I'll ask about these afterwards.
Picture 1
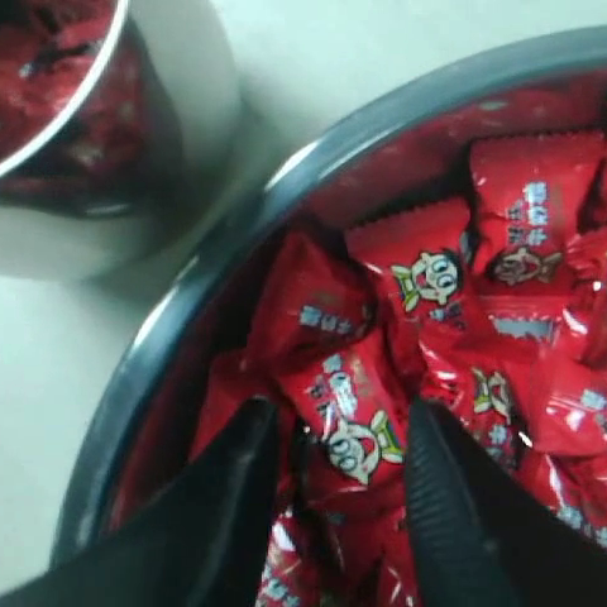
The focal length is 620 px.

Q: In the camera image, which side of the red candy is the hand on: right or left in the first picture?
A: Left
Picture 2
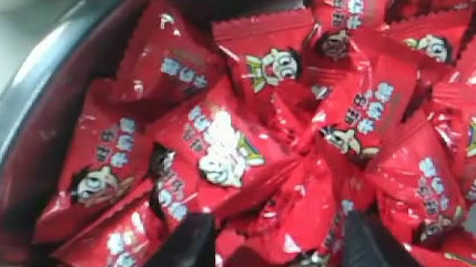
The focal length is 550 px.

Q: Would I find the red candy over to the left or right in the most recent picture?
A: Left
